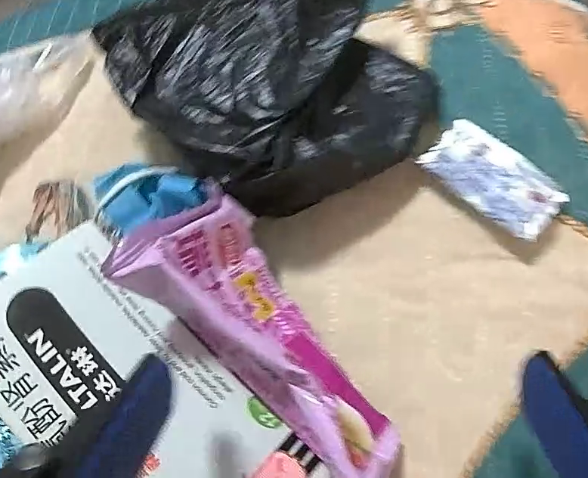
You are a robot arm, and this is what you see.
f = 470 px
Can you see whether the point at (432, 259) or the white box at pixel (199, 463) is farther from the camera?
the point at (432, 259)
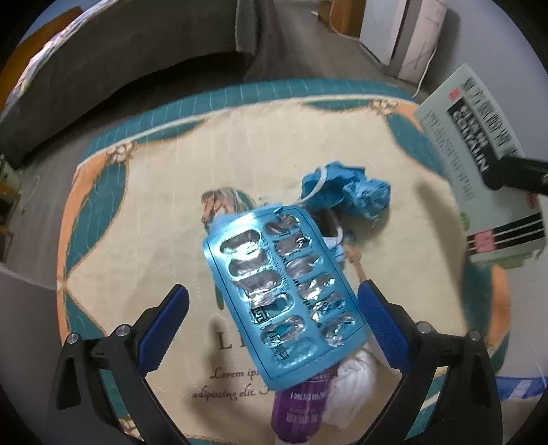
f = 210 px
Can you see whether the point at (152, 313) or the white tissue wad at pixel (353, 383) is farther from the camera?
the white tissue wad at pixel (353, 383)
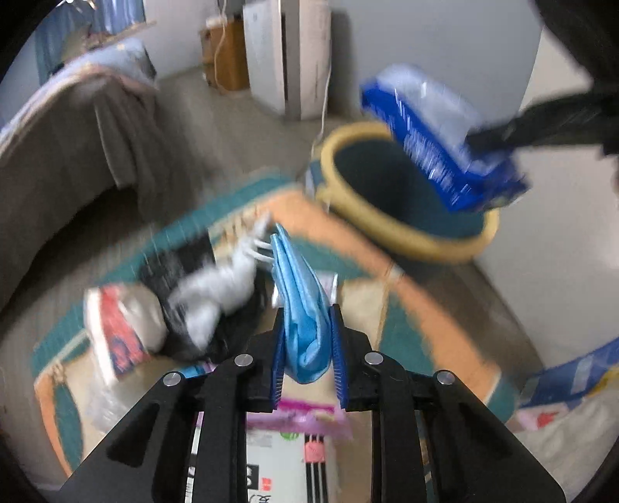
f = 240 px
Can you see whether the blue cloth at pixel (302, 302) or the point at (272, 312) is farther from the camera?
the point at (272, 312)
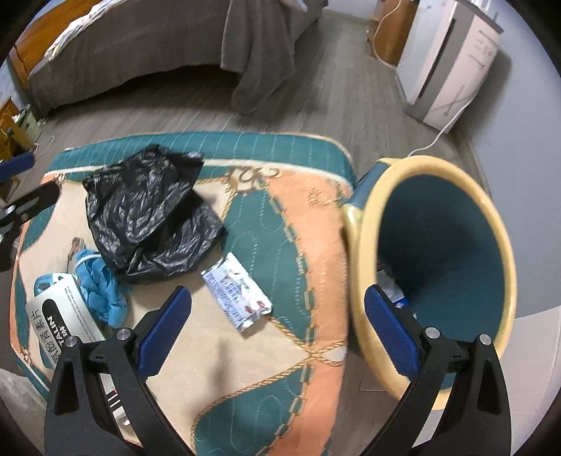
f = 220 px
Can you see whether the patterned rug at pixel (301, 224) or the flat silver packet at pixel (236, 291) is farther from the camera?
the patterned rug
